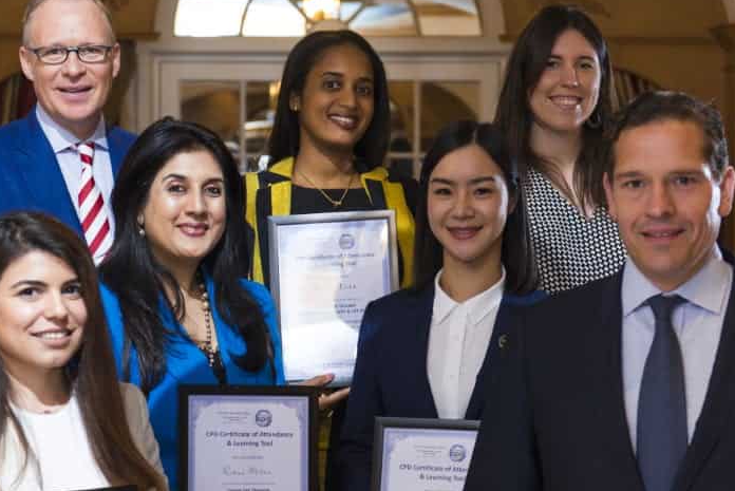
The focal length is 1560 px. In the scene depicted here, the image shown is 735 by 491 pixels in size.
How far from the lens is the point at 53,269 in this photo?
240 centimetres

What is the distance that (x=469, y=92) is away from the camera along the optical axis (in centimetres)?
926

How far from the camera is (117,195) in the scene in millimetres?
2955

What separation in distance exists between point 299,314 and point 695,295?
1.34 metres

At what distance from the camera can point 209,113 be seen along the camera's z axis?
9206 millimetres

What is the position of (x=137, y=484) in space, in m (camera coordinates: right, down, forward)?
(-0.37, 0.38, 2.48)

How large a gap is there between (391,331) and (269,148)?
760mm

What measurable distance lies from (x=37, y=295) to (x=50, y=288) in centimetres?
2

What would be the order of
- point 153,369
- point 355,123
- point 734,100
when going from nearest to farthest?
point 153,369 → point 355,123 → point 734,100

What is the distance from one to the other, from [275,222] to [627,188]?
132 centimetres

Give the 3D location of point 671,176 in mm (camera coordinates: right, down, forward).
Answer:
(417, -94, 2161)

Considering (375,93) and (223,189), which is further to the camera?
(375,93)

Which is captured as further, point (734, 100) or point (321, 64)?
point (734, 100)

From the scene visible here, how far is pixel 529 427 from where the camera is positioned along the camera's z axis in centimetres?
226

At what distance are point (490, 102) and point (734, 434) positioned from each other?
7187 mm

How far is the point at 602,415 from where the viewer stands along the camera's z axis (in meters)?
2.17

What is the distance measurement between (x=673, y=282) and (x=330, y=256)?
1295 millimetres

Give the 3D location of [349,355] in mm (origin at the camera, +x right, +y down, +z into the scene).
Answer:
(-40, 237, 3372)

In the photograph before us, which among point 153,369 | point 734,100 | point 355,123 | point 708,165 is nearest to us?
point 708,165

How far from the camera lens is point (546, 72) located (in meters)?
3.43

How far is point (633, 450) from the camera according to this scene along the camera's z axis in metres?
2.15

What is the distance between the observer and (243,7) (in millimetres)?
9123

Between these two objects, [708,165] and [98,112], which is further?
[98,112]
